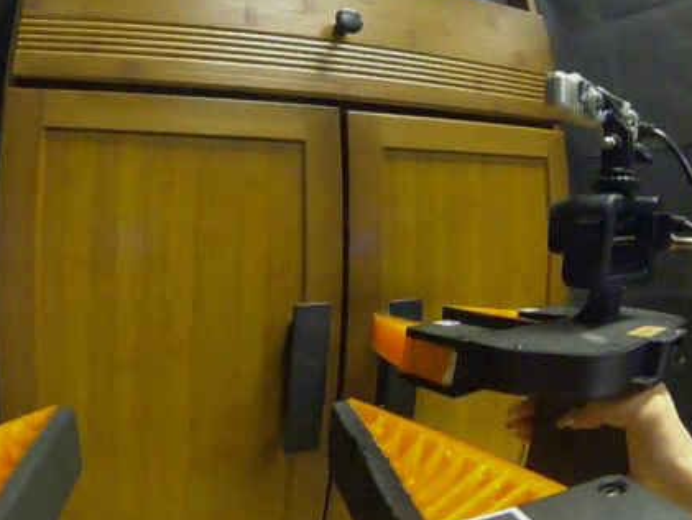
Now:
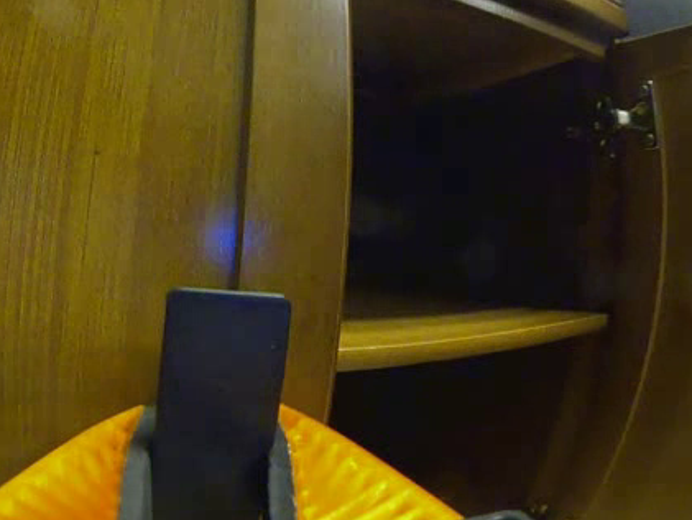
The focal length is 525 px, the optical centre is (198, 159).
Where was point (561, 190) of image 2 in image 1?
hidden
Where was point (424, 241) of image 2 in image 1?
hidden
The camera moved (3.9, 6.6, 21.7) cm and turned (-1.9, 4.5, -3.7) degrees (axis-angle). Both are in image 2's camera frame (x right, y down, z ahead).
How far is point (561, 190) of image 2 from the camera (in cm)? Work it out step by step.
In image 1: hidden, so can't triangulate
Depth by eye: about 35.1 cm
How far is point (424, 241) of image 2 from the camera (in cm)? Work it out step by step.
In image 1: hidden, so can't triangulate
Depth by eye: about 52.5 cm
